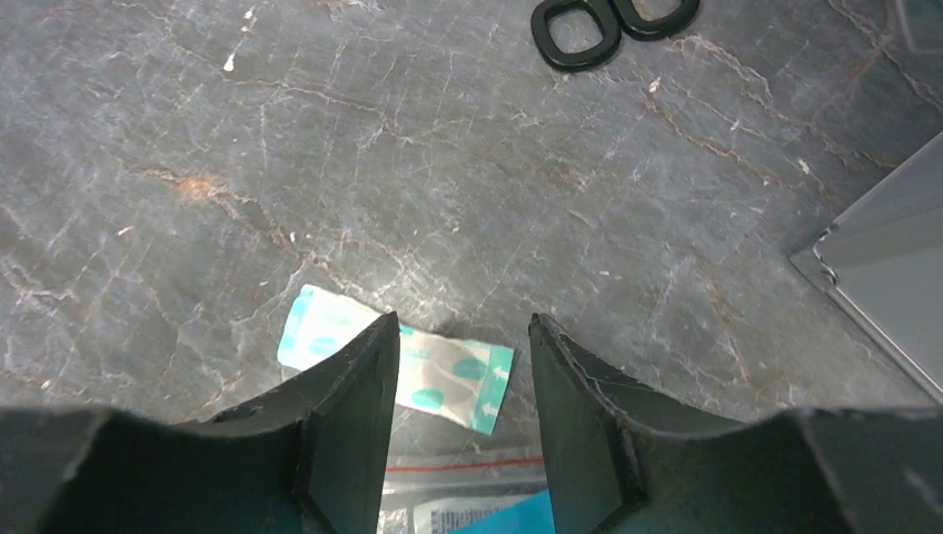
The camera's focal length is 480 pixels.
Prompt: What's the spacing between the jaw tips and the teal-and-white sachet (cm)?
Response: 3.4

